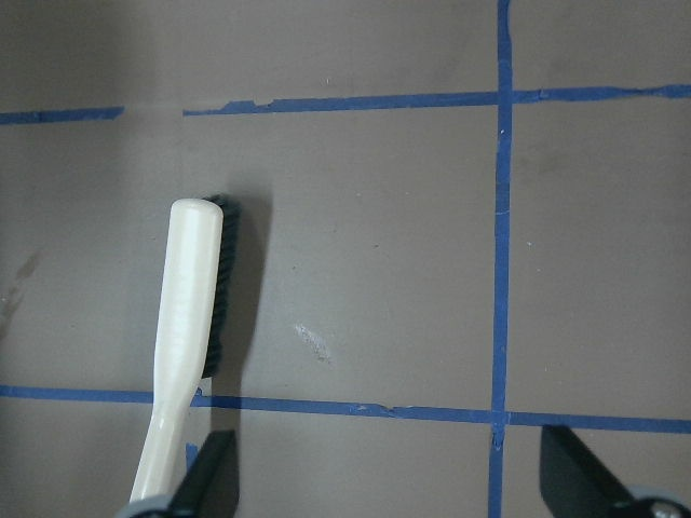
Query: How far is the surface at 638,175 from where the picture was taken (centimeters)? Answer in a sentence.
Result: It's roughly 35.6 centimetres from the lens.
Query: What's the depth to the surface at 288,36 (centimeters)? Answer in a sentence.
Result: The camera is 38.4 centimetres from the surface at 288,36.
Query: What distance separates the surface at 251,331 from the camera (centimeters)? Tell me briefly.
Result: 39.7 centimetres or so.
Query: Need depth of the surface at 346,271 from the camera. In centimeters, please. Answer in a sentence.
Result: It's roughly 38.6 centimetres from the lens.
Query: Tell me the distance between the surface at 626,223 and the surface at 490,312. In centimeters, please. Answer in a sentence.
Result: That's roughly 11.5 centimetres.
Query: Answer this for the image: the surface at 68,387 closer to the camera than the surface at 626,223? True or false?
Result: false
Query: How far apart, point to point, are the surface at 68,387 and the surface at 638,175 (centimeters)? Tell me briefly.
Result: roughly 47.5 centimetres
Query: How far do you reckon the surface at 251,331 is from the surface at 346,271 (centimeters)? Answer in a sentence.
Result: The distance is about 9.0 centimetres.
